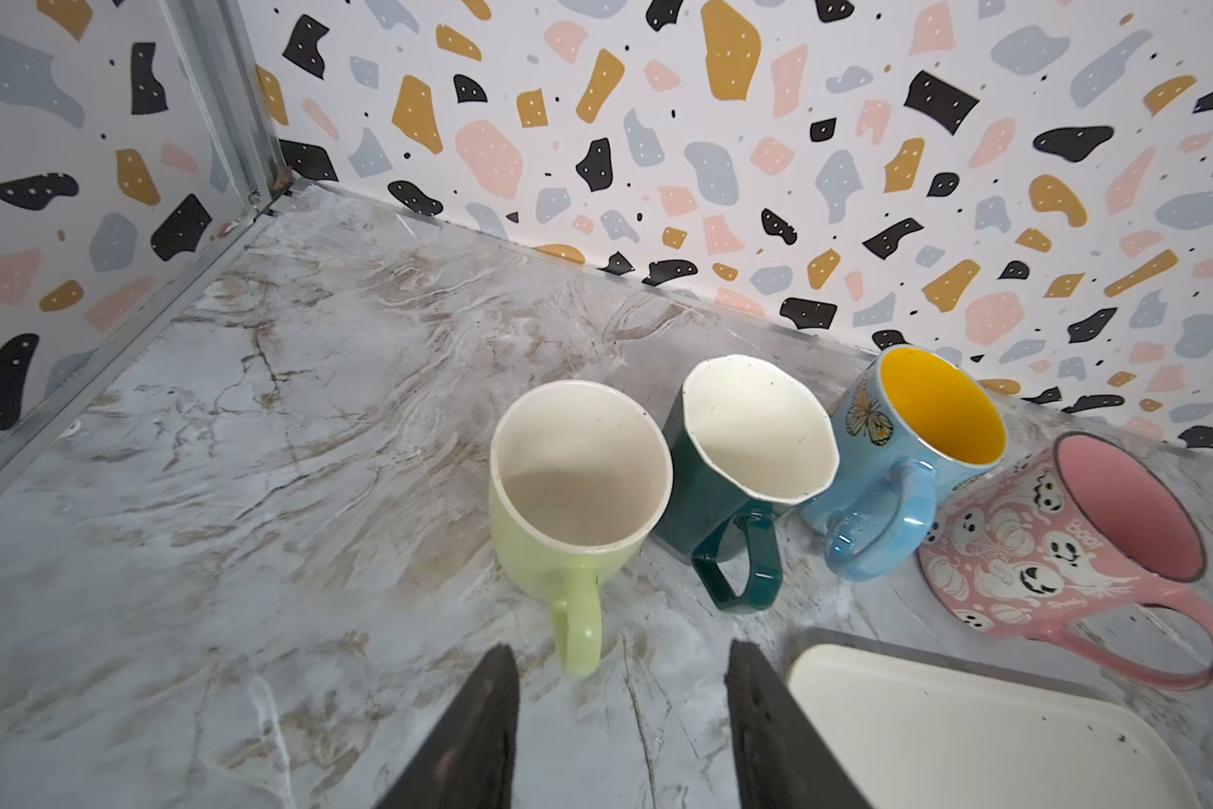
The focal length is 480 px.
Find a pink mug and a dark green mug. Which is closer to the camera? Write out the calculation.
Pink mug: at (1074, 541), depth ≈ 26.1 cm
Dark green mug: at (748, 426), depth ≈ 28.9 cm
Compare the depths: 26.1 < 28.9
Closer to the camera: pink mug
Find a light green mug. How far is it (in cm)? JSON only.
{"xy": [580, 451], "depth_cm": 26.0}
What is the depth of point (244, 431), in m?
0.291
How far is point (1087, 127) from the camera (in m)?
0.356
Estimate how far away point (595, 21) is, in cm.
34.0
